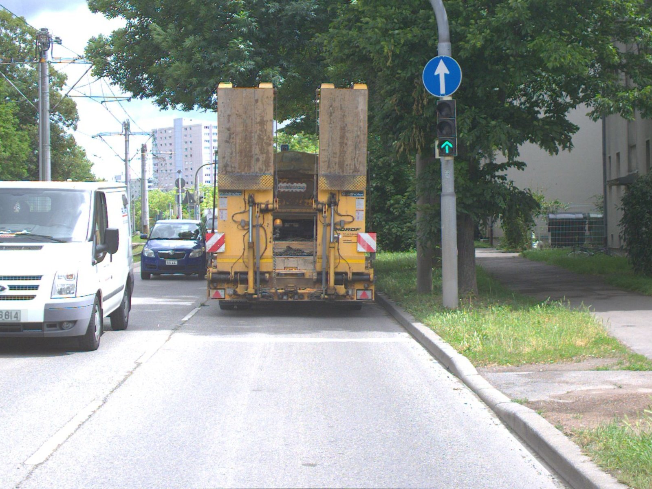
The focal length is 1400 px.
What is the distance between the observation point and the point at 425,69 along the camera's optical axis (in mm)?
21093

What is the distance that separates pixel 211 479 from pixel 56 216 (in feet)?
32.1

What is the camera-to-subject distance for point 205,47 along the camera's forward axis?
27.6m

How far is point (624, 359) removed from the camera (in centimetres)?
1442

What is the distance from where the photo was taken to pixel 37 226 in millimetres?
17254

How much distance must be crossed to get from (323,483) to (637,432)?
245 centimetres

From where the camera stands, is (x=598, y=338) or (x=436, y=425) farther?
(x=598, y=338)

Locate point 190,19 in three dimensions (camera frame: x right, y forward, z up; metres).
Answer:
(-3.00, 30.74, 4.92)

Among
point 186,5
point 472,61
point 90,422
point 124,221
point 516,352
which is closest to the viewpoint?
point 90,422

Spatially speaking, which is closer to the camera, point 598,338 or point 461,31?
point 598,338

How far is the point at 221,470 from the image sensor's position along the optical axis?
8602 mm

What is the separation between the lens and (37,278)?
15398 mm

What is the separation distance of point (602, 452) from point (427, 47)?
13867mm

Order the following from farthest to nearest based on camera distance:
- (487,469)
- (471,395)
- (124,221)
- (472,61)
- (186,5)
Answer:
1. (186,5)
2. (472,61)
3. (124,221)
4. (471,395)
5. (487,469)

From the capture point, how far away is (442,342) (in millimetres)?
16078

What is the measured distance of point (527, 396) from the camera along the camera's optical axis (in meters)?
11.6

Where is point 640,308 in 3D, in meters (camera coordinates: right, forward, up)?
(4.80, 21.34, -0.97)

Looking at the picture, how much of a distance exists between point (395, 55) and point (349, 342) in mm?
5698

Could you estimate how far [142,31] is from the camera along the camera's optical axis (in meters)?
29.2

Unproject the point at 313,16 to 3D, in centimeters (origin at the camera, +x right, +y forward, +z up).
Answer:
(-25, 2763, 449)

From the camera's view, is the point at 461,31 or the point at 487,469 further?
the point at 461,31

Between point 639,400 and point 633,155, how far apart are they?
34.6 metres

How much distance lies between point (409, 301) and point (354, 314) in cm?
139
